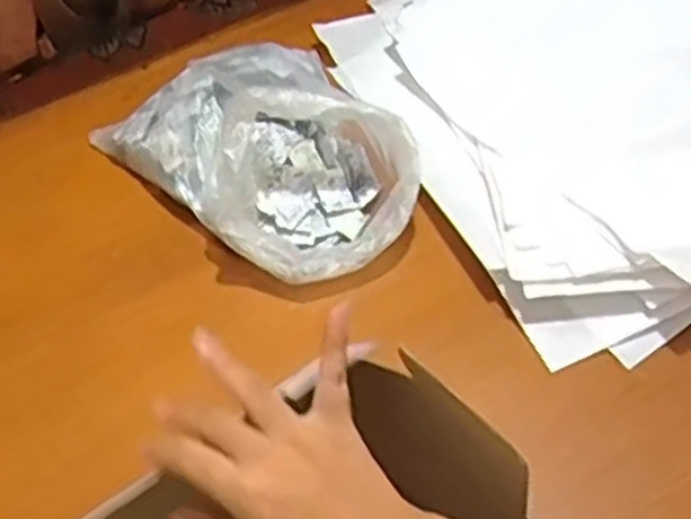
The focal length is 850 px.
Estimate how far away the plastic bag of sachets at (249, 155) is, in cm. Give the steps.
Edges: (171, 79), (391, 244)
Physical size ≈ 23.1 cm
Size in pixels = √((391 − 171)² + (244 − 79)²) = 275 px
Depth = focal length × physical size / size in pixels = 850 × 23.1 / 275 = 71.4 cm
